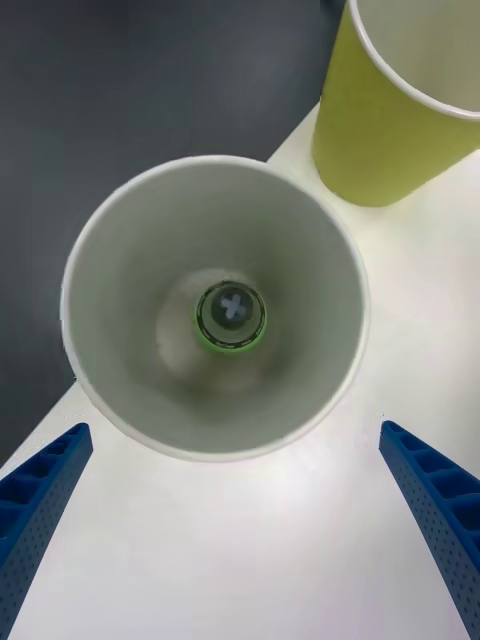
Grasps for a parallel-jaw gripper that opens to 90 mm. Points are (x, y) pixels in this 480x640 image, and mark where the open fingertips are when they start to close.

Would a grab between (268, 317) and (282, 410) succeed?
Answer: No

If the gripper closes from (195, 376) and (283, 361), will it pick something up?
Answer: No

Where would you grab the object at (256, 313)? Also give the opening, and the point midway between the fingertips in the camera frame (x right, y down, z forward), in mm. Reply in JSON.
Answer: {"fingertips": [[189, 322], [275, 310]], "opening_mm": 69, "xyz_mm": [-5, -4, 311]}

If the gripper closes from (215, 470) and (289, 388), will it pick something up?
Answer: No

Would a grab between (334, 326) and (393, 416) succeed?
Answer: No

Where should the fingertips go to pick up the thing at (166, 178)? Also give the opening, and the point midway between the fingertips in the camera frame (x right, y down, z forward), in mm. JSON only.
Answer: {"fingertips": [[228, 380], [278, 479]], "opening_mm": 78, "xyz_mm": [11, 77, 283]}

